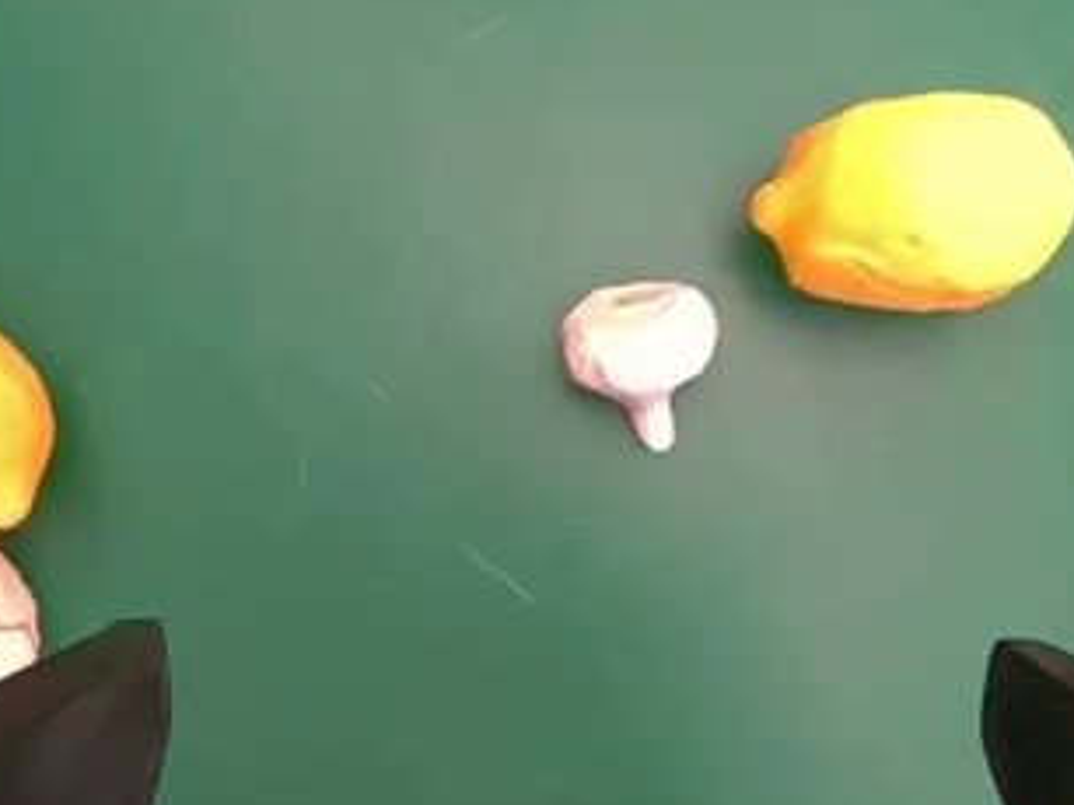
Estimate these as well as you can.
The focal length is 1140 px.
The small garlic bulb or the lemon: which is more compact in the real world?
The small garlic bulb.

in the picture, is the lemon down or up relative to the small garlic bulb?
Up.

To reach the lemon, does the small garlic bulb need to go left or right, judging by the image?
Right.

